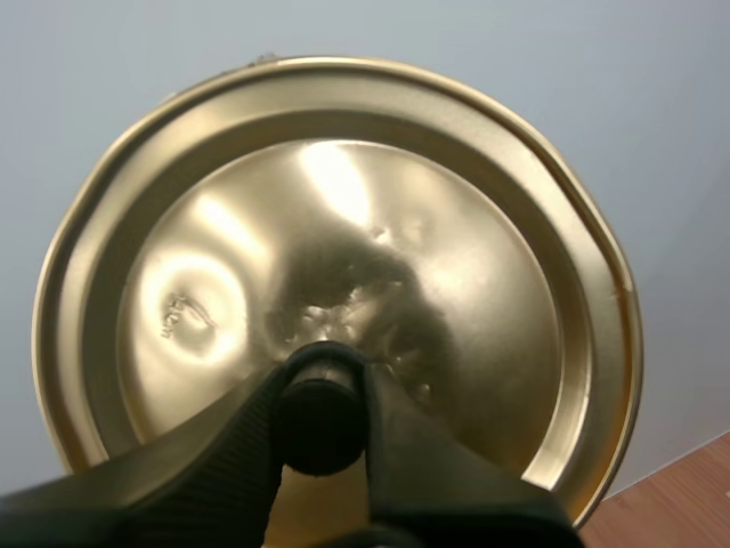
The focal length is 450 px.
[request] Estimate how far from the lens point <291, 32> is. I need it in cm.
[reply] about 30.2cm
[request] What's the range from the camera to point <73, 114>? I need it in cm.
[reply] about 29.5cm
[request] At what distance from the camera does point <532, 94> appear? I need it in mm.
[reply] about 349mm
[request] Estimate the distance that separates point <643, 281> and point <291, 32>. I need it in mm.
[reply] about 401mm
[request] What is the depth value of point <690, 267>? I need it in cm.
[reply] about 45.3cm
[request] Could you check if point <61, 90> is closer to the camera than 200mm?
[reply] no
